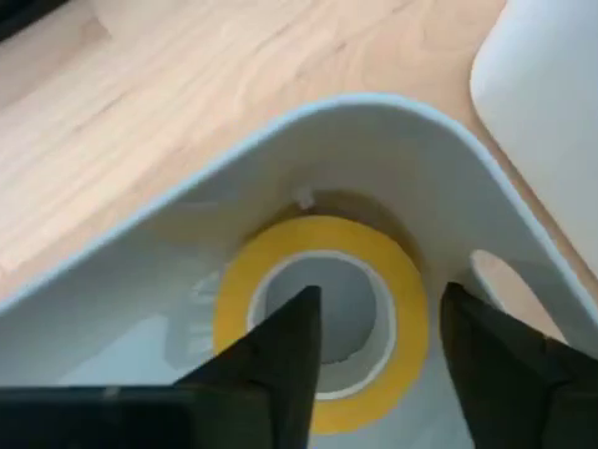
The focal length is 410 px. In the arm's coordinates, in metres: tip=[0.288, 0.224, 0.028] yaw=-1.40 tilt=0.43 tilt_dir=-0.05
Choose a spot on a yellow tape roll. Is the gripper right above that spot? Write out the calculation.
Yellow tape roll: at (244, 293)
Spot straight below the gripper: (370, 295)
Error right in the image ≈ -0.036 m
Error up in the image ≈ 0.001 m
Image right, in the arm's axes = (cos(yaw), sin(yaw)) = (cos(-1.40), sin(-1.40)) = (0.170, -0.985)
Image up, in the arm's axes = (-sin(yaw), cos(yaw)) = (0.985, 0.170)
Move = error right × image right + error up × image up = -0.036 × (0.170, -0.985) + 0.001 × (0.985, 0.170) = (-0.005, 0.036) m
Goal = tip + move = (0.288, 0.224) + (-0.005, 0.036) = (0.283, 0.260) m
Distance to move = √((-0.005)² + 0.036²) = 0.036 m
Lined up (within 0.02 m)? 0.036 ≥ 0.02, so no
